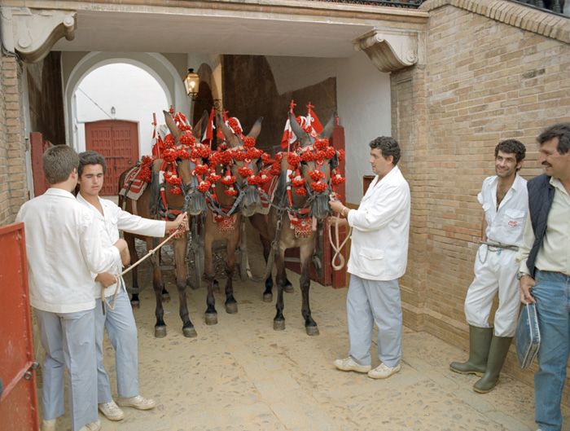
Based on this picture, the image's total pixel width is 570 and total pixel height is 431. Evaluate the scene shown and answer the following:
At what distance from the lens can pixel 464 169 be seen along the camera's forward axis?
494cm

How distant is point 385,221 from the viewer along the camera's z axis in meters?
4.04

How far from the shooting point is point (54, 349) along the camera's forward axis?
329 centimetres

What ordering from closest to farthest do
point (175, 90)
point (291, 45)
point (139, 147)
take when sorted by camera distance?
point (291, 45) → point (175, 90) → point (139, 147)

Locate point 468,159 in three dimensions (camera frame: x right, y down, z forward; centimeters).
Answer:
(186, -57, 487)

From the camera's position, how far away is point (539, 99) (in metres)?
4.09

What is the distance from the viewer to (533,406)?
3859 millimetres

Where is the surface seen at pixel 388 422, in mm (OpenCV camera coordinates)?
(785, 1576, 3654)

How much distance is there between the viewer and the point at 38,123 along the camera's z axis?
7211 millimetres

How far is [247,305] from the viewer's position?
256 inches

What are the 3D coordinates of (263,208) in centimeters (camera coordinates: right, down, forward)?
(-27, -9, 596)

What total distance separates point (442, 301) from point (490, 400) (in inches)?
58.6

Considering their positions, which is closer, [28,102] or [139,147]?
[28,102]

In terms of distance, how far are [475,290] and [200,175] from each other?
291 cm

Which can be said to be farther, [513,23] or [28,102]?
[28,102]

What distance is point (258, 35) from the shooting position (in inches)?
226

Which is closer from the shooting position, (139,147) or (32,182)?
(32,182)

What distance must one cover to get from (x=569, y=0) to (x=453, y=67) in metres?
1.13

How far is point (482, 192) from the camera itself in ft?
13.9

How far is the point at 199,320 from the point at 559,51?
4690mm

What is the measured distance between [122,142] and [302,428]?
64.1ft

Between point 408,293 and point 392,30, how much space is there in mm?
3056

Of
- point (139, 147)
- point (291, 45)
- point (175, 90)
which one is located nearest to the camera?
point (291, 45)
